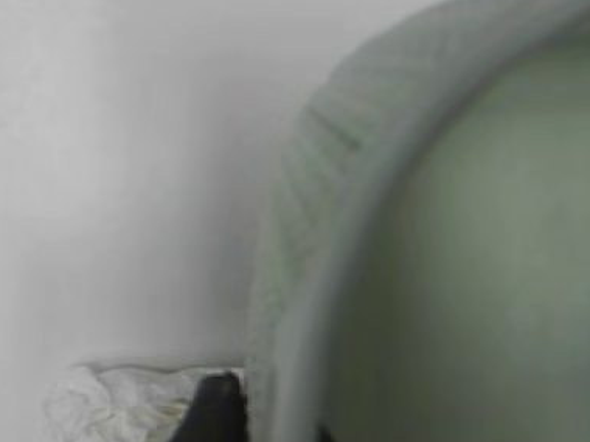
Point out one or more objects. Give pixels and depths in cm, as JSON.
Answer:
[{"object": "basket wall", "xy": [511, 273], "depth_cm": 17.6}]

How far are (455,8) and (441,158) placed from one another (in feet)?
0.236

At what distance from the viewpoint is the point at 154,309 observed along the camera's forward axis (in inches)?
8.96

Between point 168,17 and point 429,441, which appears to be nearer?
point 429,441

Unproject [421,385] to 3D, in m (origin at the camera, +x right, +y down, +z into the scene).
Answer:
(0.028, 0.037, 0.172)

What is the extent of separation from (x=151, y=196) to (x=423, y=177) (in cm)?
8.8

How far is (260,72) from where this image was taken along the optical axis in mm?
223

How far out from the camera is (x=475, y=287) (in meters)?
0.174

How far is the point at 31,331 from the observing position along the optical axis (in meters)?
0.222

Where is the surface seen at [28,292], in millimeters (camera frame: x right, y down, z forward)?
(-79, 21, 220)

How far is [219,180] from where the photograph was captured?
226 mm

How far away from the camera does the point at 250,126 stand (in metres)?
0.225

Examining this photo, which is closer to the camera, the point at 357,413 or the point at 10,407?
the point at 357,413

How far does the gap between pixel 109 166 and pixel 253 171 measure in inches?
1.68

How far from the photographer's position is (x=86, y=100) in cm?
21.5

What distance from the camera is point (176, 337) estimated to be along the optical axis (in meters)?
0.230

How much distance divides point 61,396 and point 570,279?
0.145m

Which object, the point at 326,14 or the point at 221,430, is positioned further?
the point at 326,14
